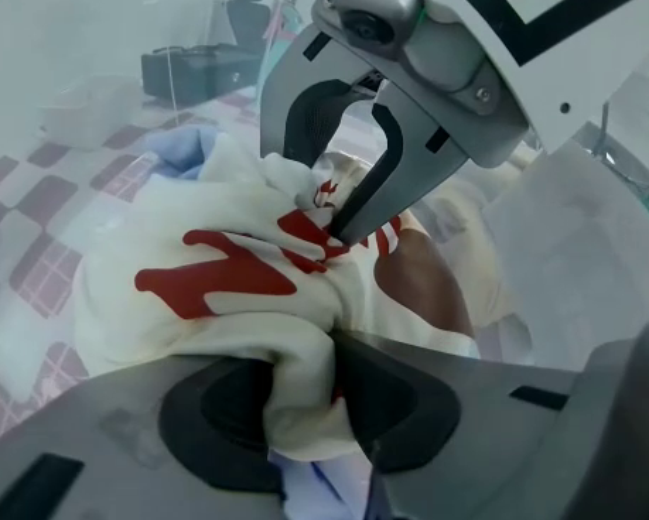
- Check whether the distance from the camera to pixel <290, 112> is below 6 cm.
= No.
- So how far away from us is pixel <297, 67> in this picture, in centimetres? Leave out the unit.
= 7.6
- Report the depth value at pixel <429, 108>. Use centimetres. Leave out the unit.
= 7.1
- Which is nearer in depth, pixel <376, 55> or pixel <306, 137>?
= pixel <376, 55>
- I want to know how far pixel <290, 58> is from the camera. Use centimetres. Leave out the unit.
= 7.3
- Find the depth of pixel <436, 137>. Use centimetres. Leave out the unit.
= 7.9
